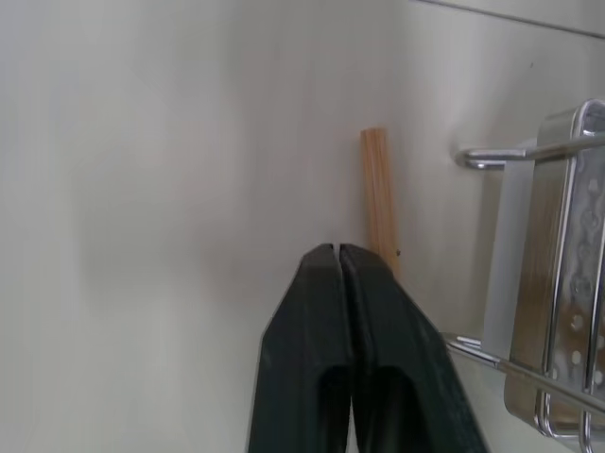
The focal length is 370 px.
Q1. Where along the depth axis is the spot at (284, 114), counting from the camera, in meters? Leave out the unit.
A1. 0.11

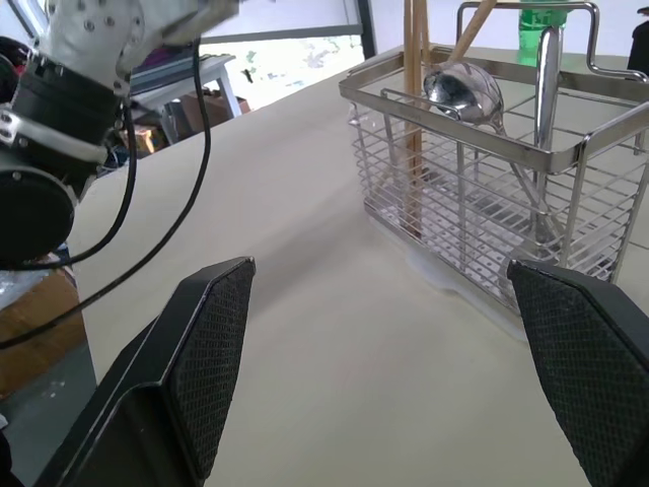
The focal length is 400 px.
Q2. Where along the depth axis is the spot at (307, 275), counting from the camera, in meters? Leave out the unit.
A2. 0.36

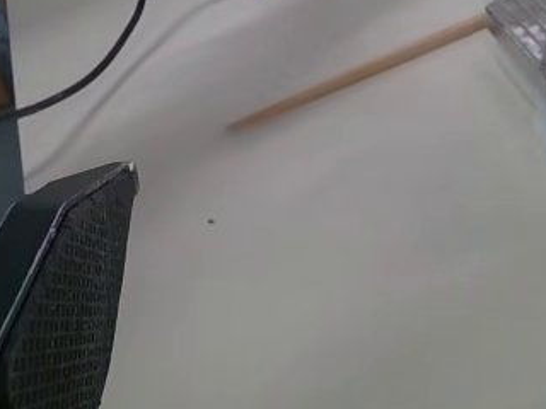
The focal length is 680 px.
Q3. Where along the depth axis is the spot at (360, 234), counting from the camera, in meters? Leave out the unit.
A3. 0.31

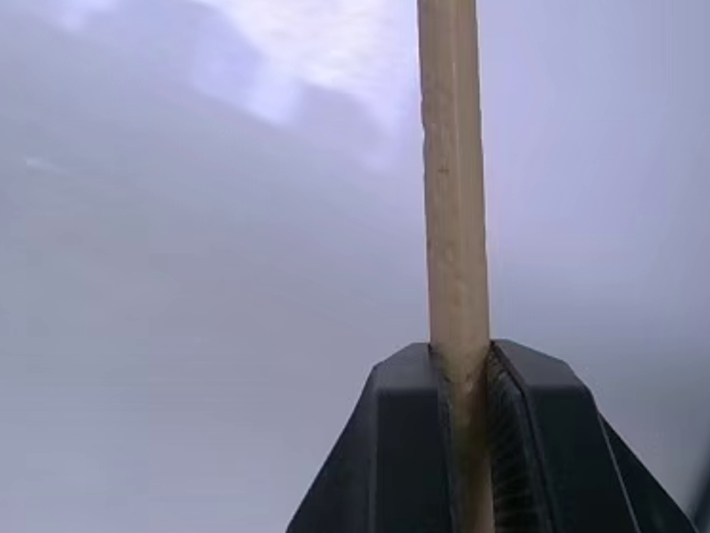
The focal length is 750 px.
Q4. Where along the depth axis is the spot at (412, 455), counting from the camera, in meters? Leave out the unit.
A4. 0.07

